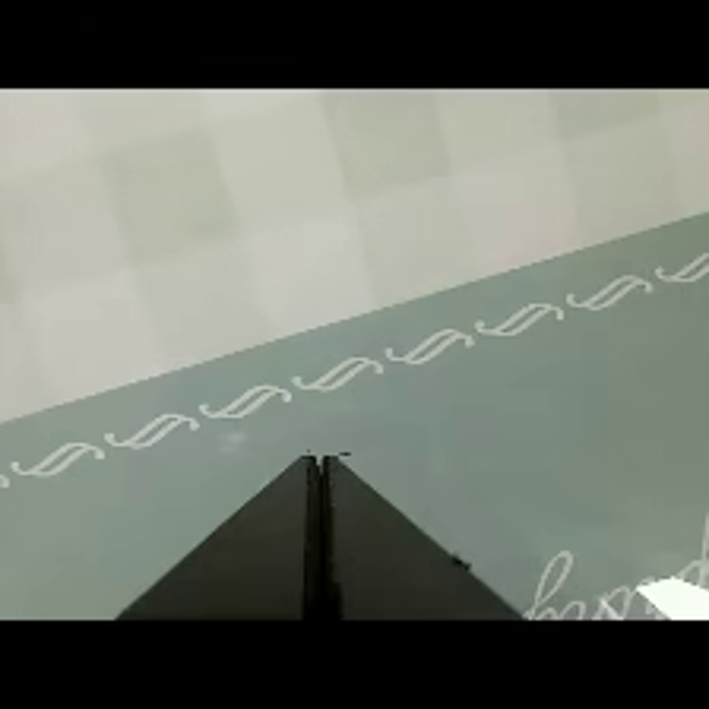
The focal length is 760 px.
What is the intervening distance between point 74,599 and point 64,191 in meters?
0.147

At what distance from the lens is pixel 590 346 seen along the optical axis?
28.4 cm

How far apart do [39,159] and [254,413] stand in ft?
0.374

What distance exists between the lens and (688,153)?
0.278 metres

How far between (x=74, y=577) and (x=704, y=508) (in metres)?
0.241

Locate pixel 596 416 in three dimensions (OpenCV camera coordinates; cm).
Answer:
(10.1, 1.9, 28.8)

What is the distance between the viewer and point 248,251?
0.268 m

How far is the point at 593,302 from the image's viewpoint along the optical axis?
0.925 ft

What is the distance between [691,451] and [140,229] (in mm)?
222

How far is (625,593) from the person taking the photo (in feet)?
0.980

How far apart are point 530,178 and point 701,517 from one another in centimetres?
14.8

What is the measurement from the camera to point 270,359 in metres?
0.274

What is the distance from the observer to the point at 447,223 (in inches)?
10.76

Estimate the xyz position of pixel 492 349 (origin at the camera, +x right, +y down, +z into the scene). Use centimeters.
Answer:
(6.0, -0.6, 28.1)

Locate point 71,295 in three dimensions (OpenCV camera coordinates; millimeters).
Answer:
(-90, -25, 265)

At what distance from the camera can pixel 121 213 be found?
262 millimetres

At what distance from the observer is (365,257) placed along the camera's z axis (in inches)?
10.72

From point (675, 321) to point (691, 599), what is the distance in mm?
112
